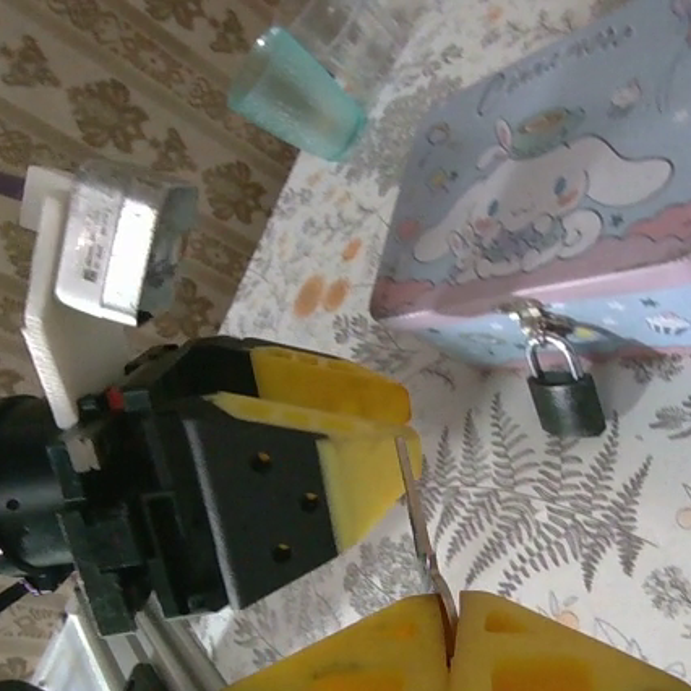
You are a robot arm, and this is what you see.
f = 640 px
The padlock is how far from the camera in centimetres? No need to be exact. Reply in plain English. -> The padlock has a depth from the camera of 27 cm.
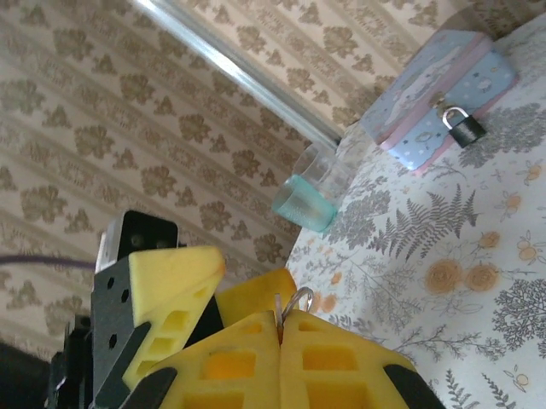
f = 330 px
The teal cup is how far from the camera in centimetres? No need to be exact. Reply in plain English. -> The teal cup has a depth from the camera of 56 cm.
